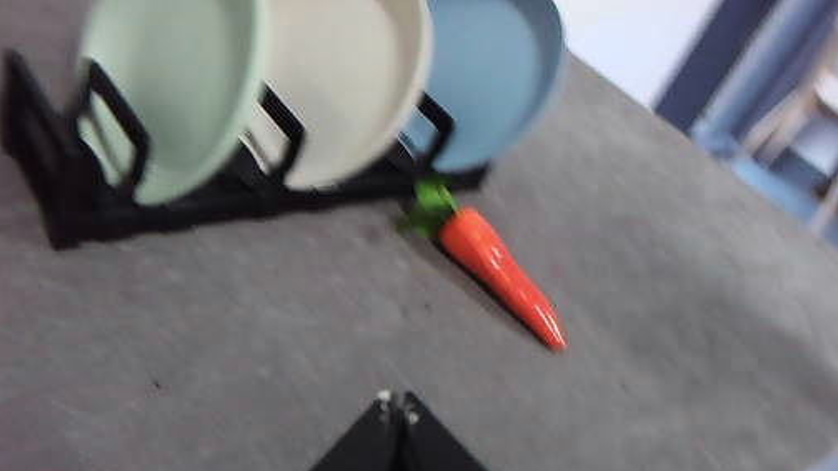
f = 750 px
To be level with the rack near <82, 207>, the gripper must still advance 36.2 cm.
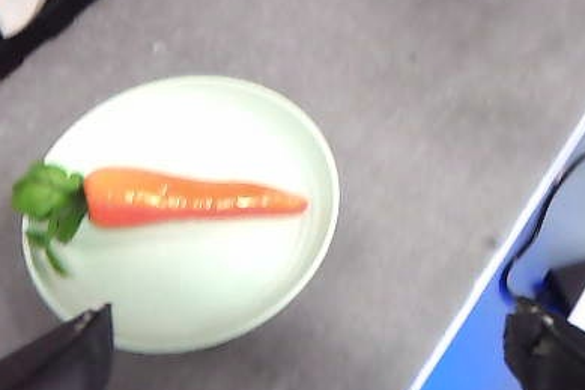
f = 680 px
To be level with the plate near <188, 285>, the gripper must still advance 25.8 cm.
